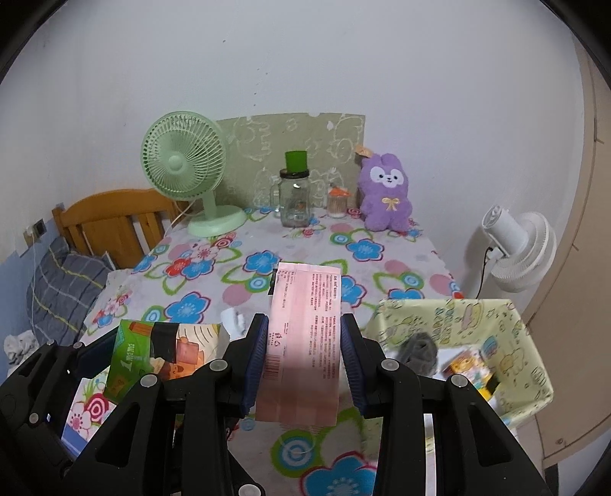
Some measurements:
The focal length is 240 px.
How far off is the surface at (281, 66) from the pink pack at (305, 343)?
Roughly 66.4 centimeters.

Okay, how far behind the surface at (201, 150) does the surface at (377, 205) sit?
Roughly 12.9 centimeters.

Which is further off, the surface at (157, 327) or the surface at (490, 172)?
The surface at (490, 172).

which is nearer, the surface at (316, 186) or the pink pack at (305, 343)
The pink pack at (305, 343).

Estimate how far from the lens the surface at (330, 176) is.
Roughly 64.2 centimeters.

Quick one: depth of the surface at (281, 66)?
Roughly 46.5 centimeters.

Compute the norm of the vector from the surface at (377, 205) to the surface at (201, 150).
Roughly 41.7 centimeters.

